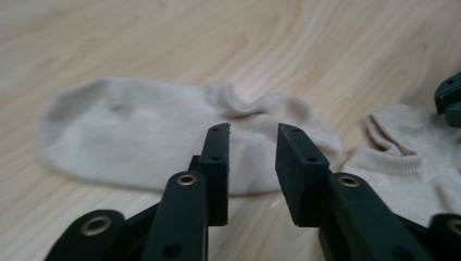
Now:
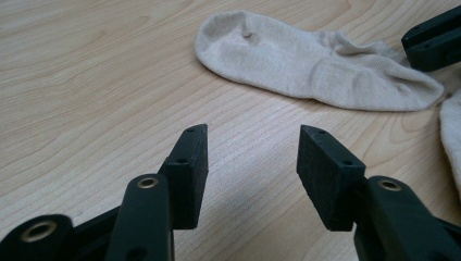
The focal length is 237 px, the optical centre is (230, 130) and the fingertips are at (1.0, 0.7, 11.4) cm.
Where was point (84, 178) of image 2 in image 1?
out of view
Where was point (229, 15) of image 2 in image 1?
[84, 88]
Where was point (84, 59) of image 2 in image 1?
out of view
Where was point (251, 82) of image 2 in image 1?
[115, 180]
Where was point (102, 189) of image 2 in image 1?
out of view
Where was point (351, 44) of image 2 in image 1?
[241, 100]
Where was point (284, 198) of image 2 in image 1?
out of view
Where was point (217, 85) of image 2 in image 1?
[69, 191]
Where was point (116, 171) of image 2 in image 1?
out of view
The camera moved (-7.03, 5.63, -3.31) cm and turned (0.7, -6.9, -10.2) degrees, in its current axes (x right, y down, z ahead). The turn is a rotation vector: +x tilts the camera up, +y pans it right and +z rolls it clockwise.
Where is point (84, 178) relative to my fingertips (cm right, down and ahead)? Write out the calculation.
In image 1: out of view, so can't triangulate
Depth ≈ 13.3 cm
Right of the camera = (x - centre x) * depth / focal length = (84 - 230) * 13.3 / 237 = -8.2 cm
Down from the camera = (y - centre y) * depth / focal length = (178 - 130) * 13.3 / 237 = 2.7 cm
Offset = (right, down, depth) - fingertips = (-8.2, 2.7, 13.3) - (1.0, 0.7, 11.4) = (-9.2, 2.0, 1.9) cm
Between the fingers? no
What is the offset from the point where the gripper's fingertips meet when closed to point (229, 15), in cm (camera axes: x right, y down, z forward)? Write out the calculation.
In image 1: (84, 88)
Lens distortion: small
Corrected for the turn = (84, 88) rotated by (-0.7, 6.9, 10.2) degrees = (130, 72)
Parallax in x = 130 - 229 = -99 px
Pixels from centre = 130 - 230 = -100 px
Depth = (focal length * move right - pixels from centre * move ahead) / parallax = (237 * (-7.03) - (-100) * (-3.31)) / (-99) = (-1666.11 - 331) / (-99) = -1997.11 / (-99) = 20.2 cm
Right of the camera = (x - centre x) * depth / focal length = (229 - 230) * 20.2 / 237 = -0.1 cm
Down from the camera = (y - centre y) * depth / focal length = (15 - 130) * 20.2 / 237 = -9.8 cm
Offset = (right, down, depth) - fingertips = (-0.1, -9.8, 20.2) - (1.0, 0.7, 11.4) = (-1.1, -10.5, 8.8) cm
Between the fingers? no
